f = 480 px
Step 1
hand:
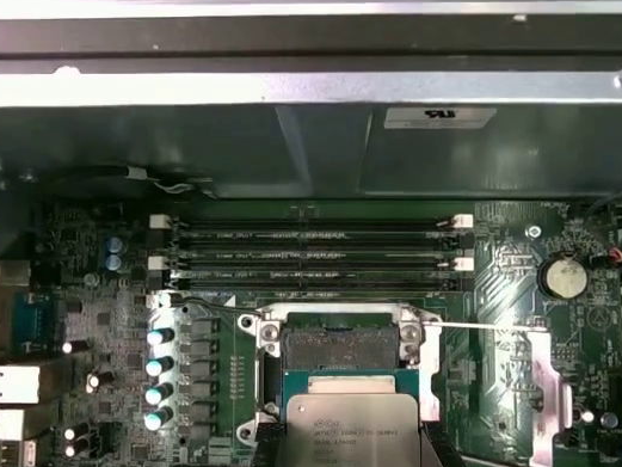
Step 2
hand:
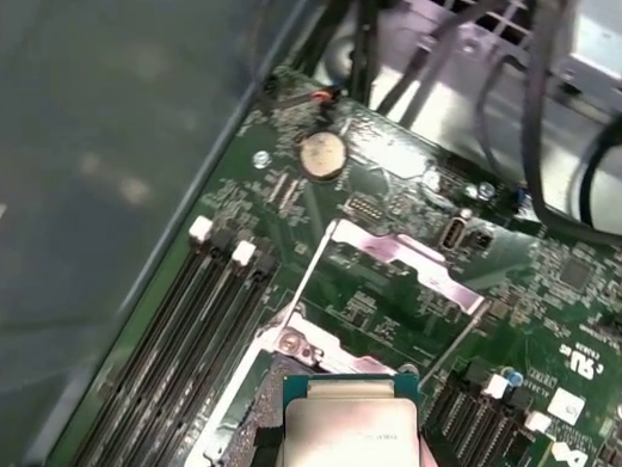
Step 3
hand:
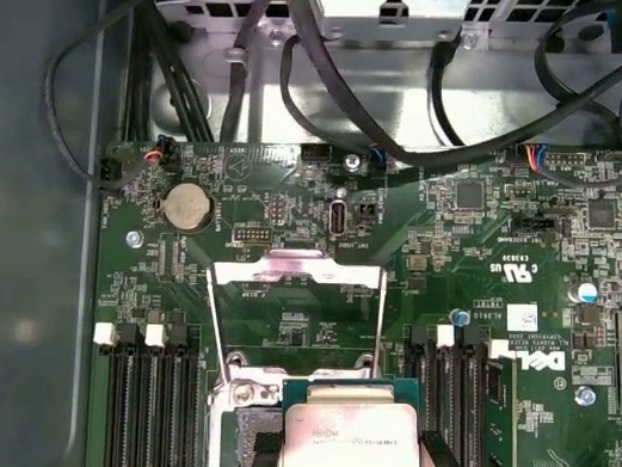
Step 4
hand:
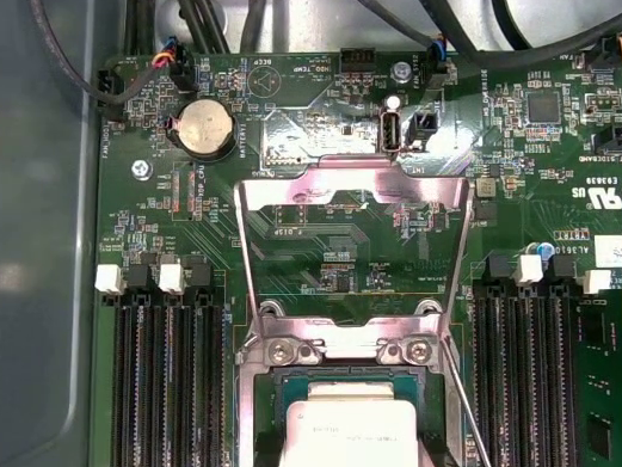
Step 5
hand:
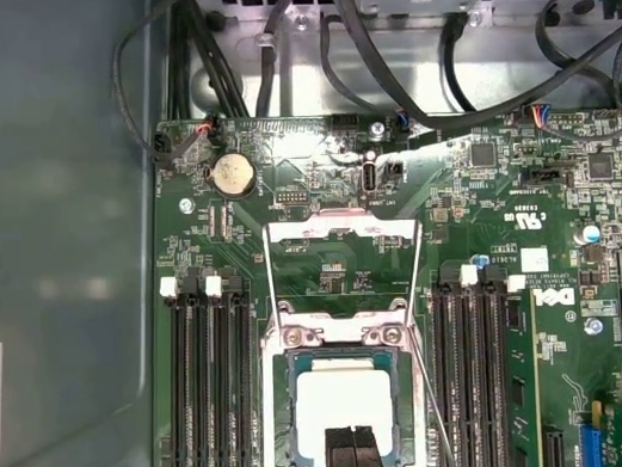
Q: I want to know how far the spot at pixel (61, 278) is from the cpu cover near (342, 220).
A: 12.4 cm.
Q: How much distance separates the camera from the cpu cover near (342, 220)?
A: 23.0 cm.
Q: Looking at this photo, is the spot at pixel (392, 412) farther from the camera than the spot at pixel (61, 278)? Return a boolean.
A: True
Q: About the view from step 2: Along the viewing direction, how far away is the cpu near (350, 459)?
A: 14.7 cm.
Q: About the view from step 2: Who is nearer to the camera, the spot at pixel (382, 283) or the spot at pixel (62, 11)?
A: The spot at pixel (62, 11).
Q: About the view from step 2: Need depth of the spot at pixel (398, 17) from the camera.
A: 24.0 cm.
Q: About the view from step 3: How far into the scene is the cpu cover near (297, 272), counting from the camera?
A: 20.1 cm.
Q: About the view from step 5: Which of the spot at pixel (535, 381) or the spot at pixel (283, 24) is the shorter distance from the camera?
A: The spot at pixel (535, 381).
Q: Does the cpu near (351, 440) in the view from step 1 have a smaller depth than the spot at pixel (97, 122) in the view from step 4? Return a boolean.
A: True
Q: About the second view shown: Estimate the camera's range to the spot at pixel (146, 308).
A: 20.9 cm.
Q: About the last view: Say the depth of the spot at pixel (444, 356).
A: 21.8 cm.
